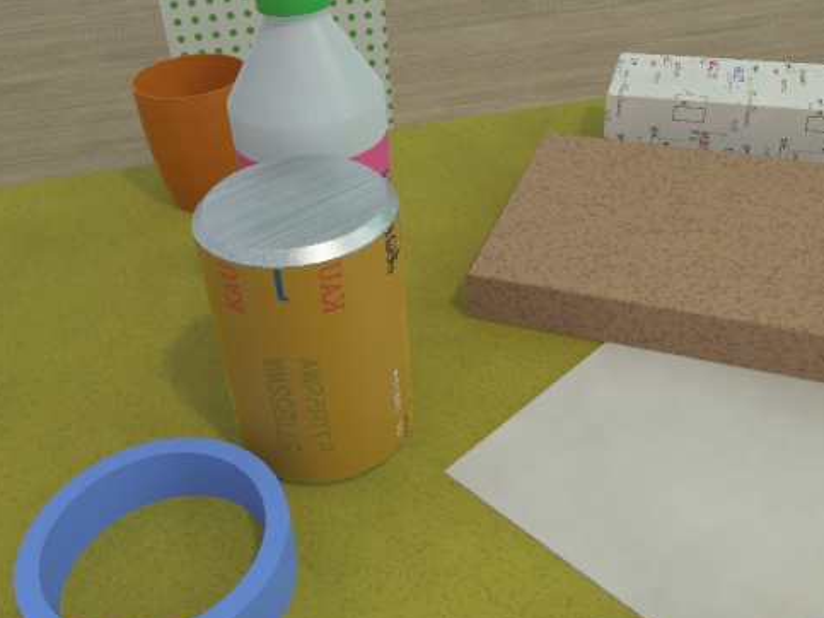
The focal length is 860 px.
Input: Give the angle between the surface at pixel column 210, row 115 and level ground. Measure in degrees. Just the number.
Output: 89
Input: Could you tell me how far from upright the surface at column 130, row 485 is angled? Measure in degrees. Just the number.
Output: 0
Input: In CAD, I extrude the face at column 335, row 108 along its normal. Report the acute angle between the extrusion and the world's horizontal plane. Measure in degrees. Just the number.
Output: 31
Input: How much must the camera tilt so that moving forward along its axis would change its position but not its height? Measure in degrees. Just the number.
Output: 37
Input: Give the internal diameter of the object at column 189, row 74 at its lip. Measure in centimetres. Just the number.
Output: 6.5
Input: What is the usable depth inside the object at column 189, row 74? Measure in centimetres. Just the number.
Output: 7.7
